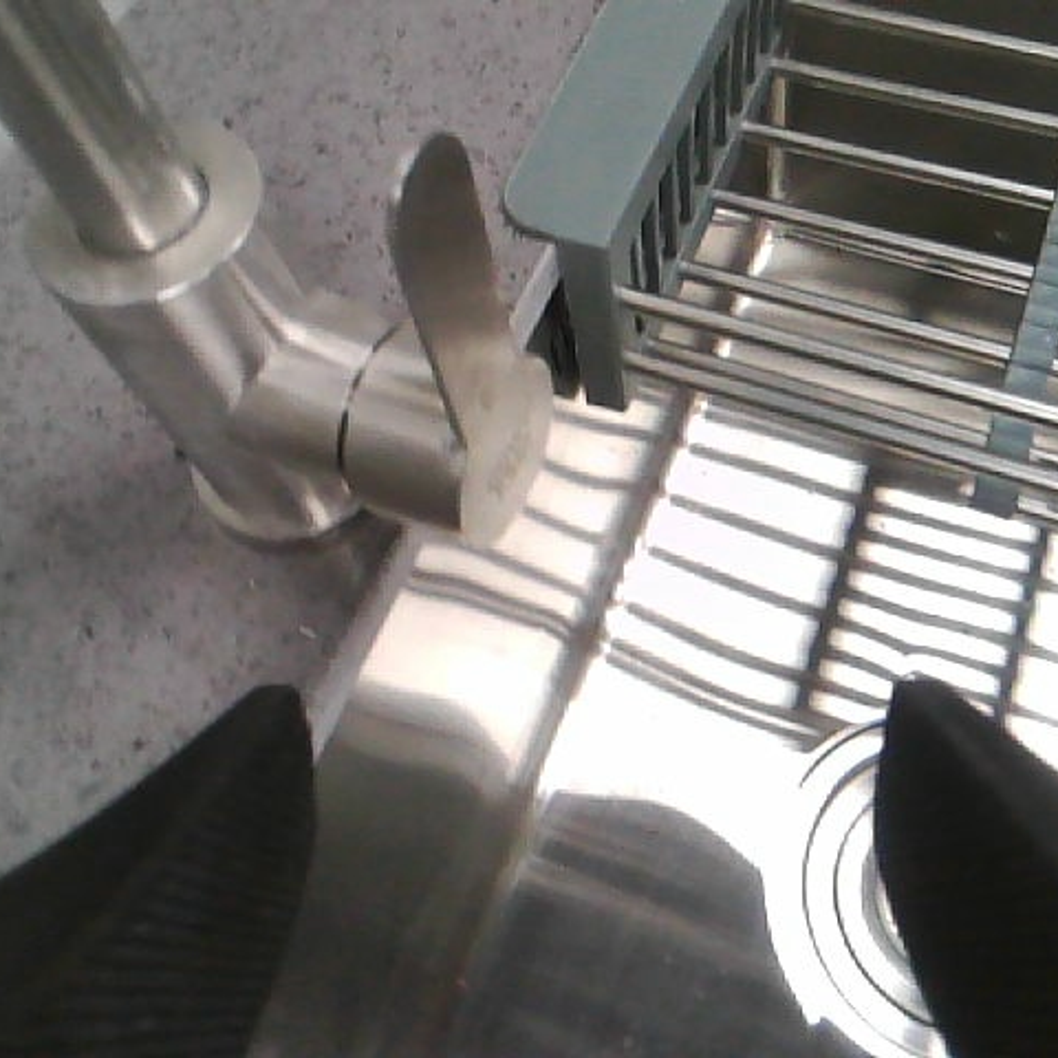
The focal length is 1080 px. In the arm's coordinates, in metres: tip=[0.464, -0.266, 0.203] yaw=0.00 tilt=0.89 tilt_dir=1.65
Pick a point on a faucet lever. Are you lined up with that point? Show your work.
Faucet lever: pixel (461, 366)
Going straight down, the gripper lands at: (654, 986)
Gap right in the image ~ -0.027 m
Gap up in the image ~ 0.084 m
Image right, in the arm's axes = (cos(yaw), sin(yaw)) = (cos(0.00), sin(0.00)) = (1.000, 0.000)
Image up, in the arm's axes = (-sin(yaw), cos(yaw)) = (0.000, 1.000)
Move = gap right * image right + gap up * image up = -0.027 * (1.000, 0.000) + 0.084 * (0.000, 1.000) = (-0.027, 0.084) m
New position = tip + move = (0.464, -0.266) + (-0.027, 0.084) = (0.437, -0.182) m
Distance to move = sqrt((-0.027)**2 + 0.084**2) = 0.088 m
Lined up (within 0.02 m)? 0.088 >= 0.02, so no
